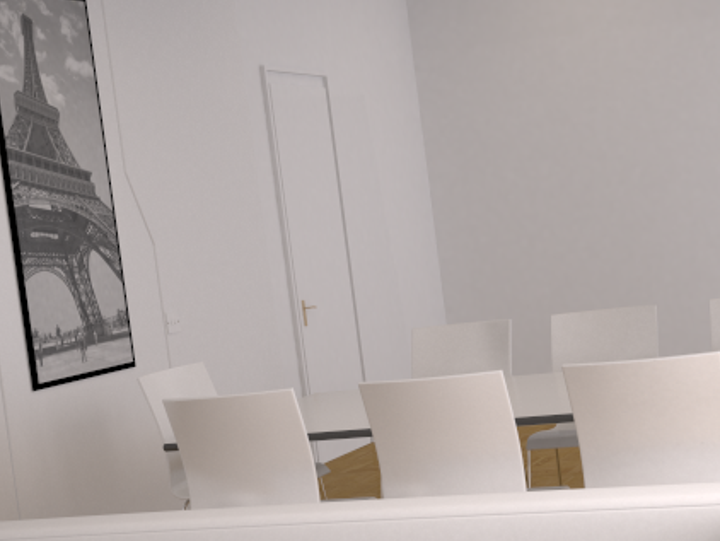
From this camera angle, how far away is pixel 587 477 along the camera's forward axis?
4462 mm

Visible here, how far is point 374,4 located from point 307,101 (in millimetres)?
1499

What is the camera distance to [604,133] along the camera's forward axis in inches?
427

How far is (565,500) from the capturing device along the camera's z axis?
8.90 ft

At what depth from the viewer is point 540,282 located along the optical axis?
36.5 feet

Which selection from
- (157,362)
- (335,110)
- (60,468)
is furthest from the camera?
(335,110)

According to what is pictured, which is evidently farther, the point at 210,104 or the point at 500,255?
the point at 500,255

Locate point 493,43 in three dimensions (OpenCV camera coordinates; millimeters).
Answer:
(990, -1675, 11143)

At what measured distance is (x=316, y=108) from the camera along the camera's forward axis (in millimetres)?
9800

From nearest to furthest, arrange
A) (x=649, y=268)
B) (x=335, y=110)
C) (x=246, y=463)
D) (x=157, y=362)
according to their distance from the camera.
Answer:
(x=246, y=463) → (x=157, y=362) → (x=335, y=110) → (x=649, y=268)

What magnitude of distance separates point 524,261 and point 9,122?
17.2 ft

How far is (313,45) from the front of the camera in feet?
32.5

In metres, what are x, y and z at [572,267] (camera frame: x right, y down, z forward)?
(1.56, -0.03, 11.02)

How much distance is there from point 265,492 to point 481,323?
204cm

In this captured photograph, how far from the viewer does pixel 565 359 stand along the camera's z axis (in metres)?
6.46

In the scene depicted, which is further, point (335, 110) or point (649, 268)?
point (649, 268)

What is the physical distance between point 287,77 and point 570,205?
2566mm

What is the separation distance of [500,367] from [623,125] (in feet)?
15.2

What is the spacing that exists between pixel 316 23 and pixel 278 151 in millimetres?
1162

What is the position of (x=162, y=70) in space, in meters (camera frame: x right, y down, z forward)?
(-1.01, -1.03, 7.93)

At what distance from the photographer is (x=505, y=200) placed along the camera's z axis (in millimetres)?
11194

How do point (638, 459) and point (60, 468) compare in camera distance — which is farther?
point (60, 468)

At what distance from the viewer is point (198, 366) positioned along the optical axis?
20.7 ft
